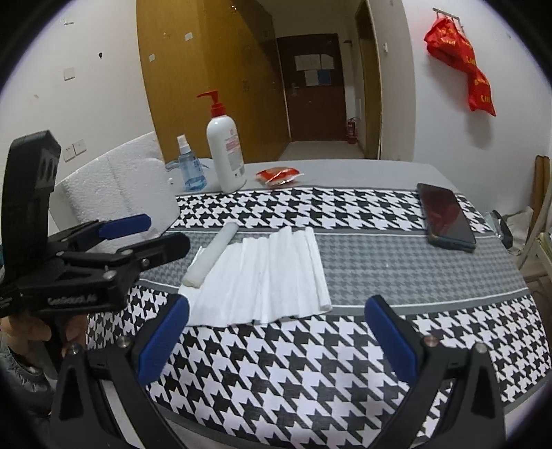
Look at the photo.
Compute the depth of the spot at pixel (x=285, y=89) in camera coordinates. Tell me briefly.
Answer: In this image, the depth of the spot at pixel (x=285, y=89) is roughly 306.9 centimetres.
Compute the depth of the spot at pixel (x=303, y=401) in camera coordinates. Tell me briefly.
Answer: In this image, the depth of the spot at pixel (x=303, y=401) is roughly 11.4 centimetres.
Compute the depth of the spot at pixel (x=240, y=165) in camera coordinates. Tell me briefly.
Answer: In this image, the depth of the spot at pixel (x=240, y=165) is roughly 39.2 centimetres.
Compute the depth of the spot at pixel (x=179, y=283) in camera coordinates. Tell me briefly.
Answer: In this image, the depth of the spot at pixel (x=179, y=283) is roughly 22.5 centimetres.
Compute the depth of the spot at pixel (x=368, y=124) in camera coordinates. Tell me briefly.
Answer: In this image, the depth of the spot at pixel (x=368, y=124) is roughly 223.8 centimetres.
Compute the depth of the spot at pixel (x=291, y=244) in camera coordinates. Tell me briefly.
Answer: In this image, the depth of the spot at pixel (x=291, y=244) is roughly 24.1 centimetres.
